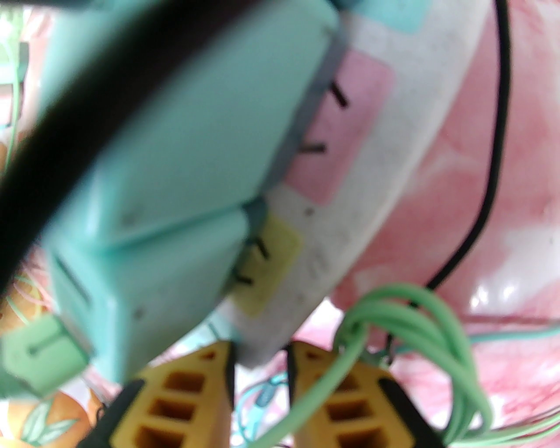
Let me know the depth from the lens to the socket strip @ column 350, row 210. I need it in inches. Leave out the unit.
2.4
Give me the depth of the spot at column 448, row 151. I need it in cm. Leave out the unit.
7.0
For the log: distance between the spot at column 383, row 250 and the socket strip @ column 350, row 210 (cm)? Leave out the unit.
3.7
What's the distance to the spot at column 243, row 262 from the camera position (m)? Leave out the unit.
0.078
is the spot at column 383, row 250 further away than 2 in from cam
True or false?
True
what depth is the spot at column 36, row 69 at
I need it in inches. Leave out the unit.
6.8
